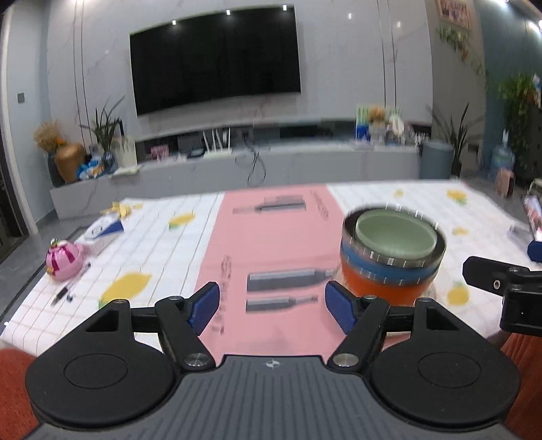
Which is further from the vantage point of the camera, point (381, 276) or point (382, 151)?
point (382, 151)

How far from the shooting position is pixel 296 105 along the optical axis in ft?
5.456

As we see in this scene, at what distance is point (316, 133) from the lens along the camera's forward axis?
1800mm

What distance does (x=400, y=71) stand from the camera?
59.26 inches

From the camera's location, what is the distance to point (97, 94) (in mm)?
1484

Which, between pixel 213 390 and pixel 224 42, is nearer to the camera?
pixel 213 390

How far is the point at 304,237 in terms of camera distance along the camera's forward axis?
1.579 feet

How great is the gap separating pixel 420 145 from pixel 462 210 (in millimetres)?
1251

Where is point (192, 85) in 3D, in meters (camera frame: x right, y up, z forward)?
(-0.541, 0.972, 1.479)

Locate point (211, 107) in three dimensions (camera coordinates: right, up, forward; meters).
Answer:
(-0.438, 0.859, 1.646)

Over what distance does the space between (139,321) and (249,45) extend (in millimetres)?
1788

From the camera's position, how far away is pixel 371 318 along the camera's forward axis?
0.082 m

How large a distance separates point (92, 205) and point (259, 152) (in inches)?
56.09

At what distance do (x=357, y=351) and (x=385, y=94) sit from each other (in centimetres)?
204.8

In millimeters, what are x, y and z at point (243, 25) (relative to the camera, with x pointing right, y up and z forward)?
(-193, 1348, 1289)

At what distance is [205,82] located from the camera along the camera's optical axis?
1.479m

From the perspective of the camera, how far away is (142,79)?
1413 millimetres

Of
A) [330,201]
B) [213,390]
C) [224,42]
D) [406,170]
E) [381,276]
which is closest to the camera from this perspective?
[213,390]

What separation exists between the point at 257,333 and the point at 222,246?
21.8 cm

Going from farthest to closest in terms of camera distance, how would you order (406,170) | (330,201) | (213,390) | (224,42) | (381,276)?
(406,170) > (224,42) > (330,201) > (381,276) > (213,390)

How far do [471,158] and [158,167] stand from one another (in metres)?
2.720

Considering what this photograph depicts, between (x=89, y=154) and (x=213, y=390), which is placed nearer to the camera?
(x=213, y=390)

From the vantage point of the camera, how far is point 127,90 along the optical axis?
1507 mm
